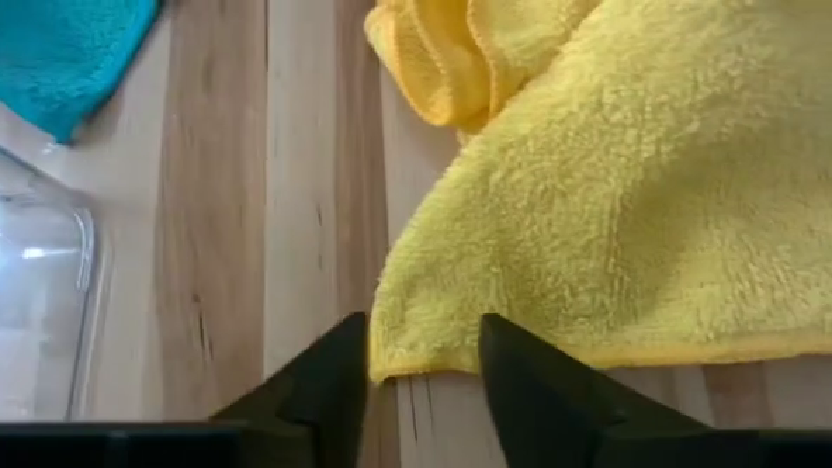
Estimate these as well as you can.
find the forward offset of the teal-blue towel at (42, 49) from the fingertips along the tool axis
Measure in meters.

It's 0.117 meters.

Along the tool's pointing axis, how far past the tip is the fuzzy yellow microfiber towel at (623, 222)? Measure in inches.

0.7 inches more.

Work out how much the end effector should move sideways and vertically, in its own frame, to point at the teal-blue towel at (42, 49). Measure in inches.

To line the gripper up with the teal-blue towel at (42, 49) in its own frame, it should move 6.4 inches left and 2.9 inches up.

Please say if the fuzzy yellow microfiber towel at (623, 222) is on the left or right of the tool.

The answer is right.

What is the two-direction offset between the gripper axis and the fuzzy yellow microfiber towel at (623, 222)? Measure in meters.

The alignment correction needed for the fuzzy yellow microfiber towel at (623, 222) in the gripper frame is 0.051 meters right and 0.023 meters up.

